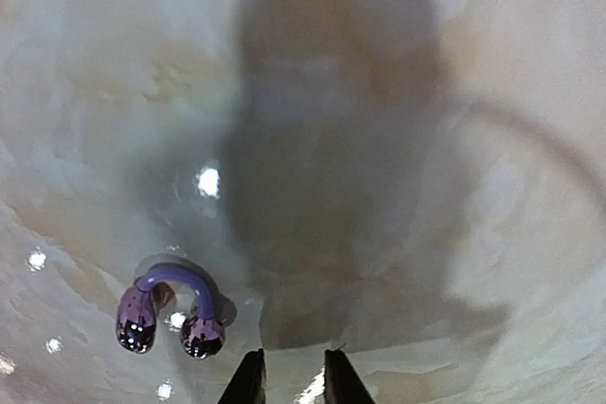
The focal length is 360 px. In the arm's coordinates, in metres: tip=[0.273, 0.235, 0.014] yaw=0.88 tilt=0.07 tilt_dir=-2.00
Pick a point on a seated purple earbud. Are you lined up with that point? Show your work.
Seated purple earbud: at (201, 332)
Where the gripper would land: (295, 348)
Error right in the picture ≈ -0.024 m
Error up in the picture ≈ 0.014 m
Picture right, in the arm's axes = (cos(yaw), sin(yaw)) = (cos(0.88), sin(0.88)) = (0.637, 0.771)
Picture up, in the arm's axes = (-sin(yaw), cos(yaw)) = (-0.771, 0.637)
Move = error right × picture right + error up × picture up = -0.024 × (0.637, 0.771) + 0.014 × (-0.771, 0.637) = (-0.026, -0.010) m
New position = tip + move = (0.273, 0.235) + (-0.026, -0.010) = (0.247, 0.225) m
Distance to move = √((-0.026)² + (-0.010)²) = 0.028 m
Lined up (within 0.02 m)? 0.028 ≥ 0.02, so no
